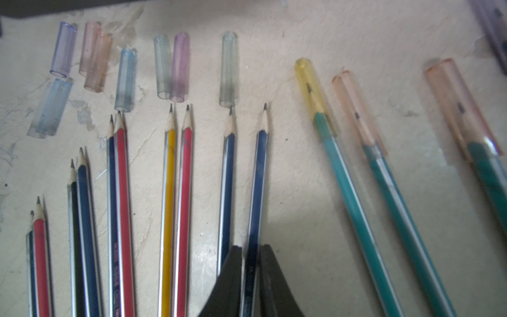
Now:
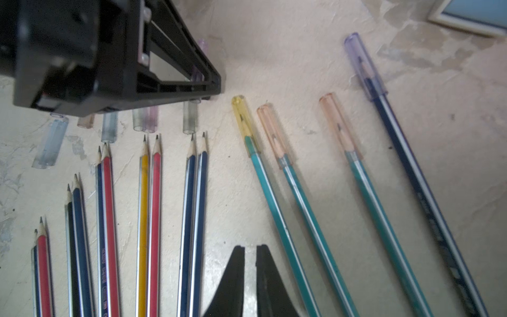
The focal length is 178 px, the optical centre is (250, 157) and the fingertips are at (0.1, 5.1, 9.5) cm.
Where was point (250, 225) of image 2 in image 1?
[316, 232]
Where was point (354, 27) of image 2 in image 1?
out of view
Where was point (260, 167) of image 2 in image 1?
[338, 157]
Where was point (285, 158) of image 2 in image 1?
[377, 146]
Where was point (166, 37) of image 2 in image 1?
out of view
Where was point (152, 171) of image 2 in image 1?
[182, 150]
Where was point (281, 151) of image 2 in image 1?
[371, 136]
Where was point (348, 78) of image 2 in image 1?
[471, 41]
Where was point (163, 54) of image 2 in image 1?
out of view
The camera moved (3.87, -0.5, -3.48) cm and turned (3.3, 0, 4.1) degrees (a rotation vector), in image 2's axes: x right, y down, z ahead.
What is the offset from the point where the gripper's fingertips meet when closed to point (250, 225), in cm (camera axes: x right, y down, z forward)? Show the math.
In image 1: (316, 232)
Lens distortion: small
Without the rotation = (316, 232) rotated by (-3.3, 0, -4.1) degrees = (323, 239)
Shift in x = 323 - 250 = 73 px
Pixels from centre = 323 - 250 = 73 px
Depth = (focal length * move right - pixels from centre * move ahead) / shift = (178 * 3.87 - 73 * (-3.48)) / 73 = (688.86 - (-254.04)) / 73 = 942.9 / 73 = 12.9 cm
Right of the camera: about 0.0 cm
Down from the camera: about 4.6 cm
From the fingertips = (right, down, depth) - fingertips = (0.0, 4.6, 12.9) - (0.1, 5.1, 9.5) = (-0.1, -0.5, 3.4) cm
Is that point where the fingertips would close? no
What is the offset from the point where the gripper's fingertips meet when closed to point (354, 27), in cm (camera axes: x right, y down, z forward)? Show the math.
In image 1: out of view, so can't triangulate
Estimated depth: about 13.5 cm
Right of the camera: about 7.9 cm
Down from the camera: about -9.2 cm
From the fingertips = (right, down, depth) - fingertips = (7.9, -9.2, 13.5) - (0.1, 5.1, 9.5) = (7.8, -14.3, 4.0) cm
Is that point where the fingertips would close? no
